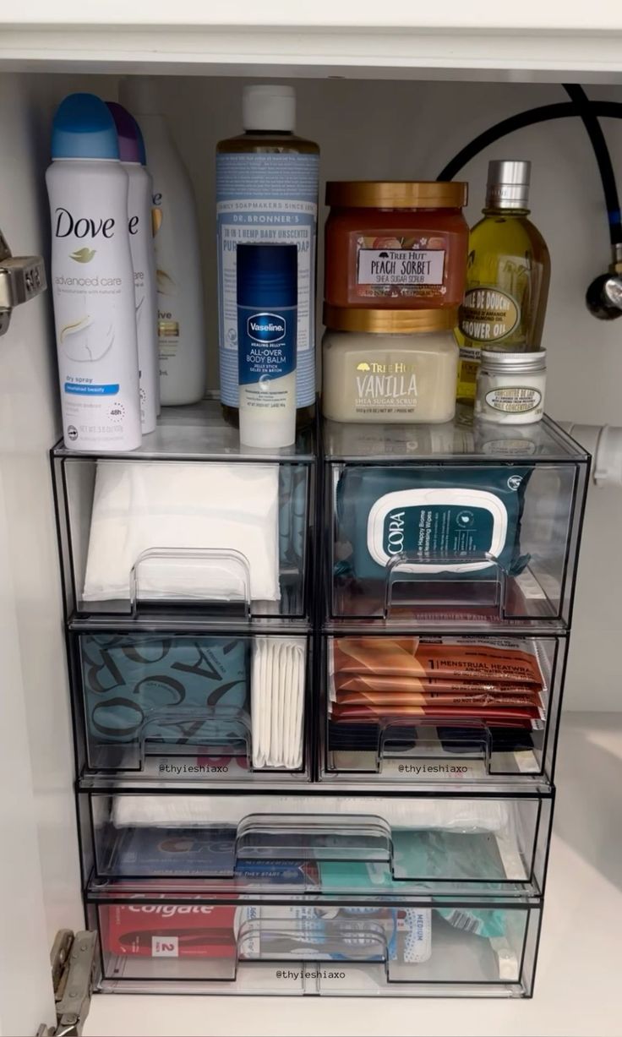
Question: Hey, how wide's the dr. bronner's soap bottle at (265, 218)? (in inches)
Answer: 2.4

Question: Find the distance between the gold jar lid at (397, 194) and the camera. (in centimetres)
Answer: 86.7

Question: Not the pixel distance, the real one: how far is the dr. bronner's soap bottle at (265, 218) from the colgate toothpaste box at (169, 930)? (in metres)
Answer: 0.495

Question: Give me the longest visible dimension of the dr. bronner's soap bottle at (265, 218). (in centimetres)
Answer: 21.6

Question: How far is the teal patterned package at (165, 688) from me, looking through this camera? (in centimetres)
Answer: 90.6

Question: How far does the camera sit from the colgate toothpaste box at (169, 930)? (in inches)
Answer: 37.5

